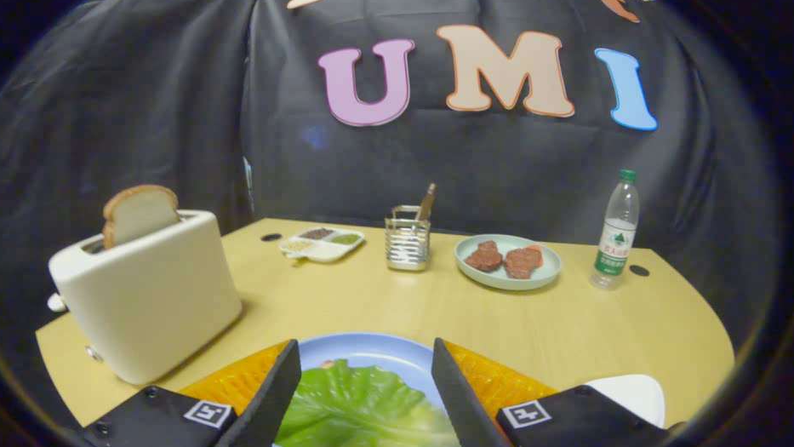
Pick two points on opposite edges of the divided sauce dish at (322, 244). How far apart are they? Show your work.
Actual size ≈ 17.8 cm
Edges: (278, 245), (360, 245)
Apparent size = 360 − 278 = 82 px
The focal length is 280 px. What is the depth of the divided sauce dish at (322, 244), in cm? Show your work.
Depth = focal length × actual size ÷ apparent size = 280 × 17.8 ÷ 82 = 60.8 cm
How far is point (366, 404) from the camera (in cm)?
20.1
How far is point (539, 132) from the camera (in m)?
0.607
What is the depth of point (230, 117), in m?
0.806
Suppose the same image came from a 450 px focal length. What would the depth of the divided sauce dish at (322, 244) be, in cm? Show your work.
Depth = focal length × actual size ÷ apparent size = 450 × 17.8 ÷ 82 = 97.7 cm
